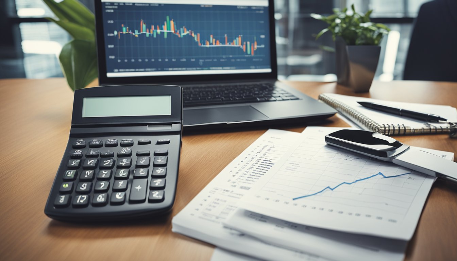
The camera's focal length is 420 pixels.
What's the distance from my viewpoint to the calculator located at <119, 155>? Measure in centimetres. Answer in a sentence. Measured from the camera, the calculator located at <119, 155> is 47.1 centimetres away.
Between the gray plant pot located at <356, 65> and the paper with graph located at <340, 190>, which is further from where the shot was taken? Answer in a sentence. Between the paper with graph located at <340, 190> and the gray plant pot located at <356, 65>, the object deeper in the scene is the gray plant pot.
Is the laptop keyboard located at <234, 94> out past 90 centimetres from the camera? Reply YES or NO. NO
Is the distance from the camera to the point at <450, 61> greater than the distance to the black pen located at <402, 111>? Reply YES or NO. YES
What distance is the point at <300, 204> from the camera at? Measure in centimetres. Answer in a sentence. In camera coordinates, the point at <300, 204> has a depth of 41.7 centimetres.
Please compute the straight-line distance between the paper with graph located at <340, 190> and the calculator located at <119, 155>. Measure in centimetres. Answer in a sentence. Taking depth into account, the paper with graph located at <340, 190> and the calculator located at <119, 155> are 24.3 centimetres apart.
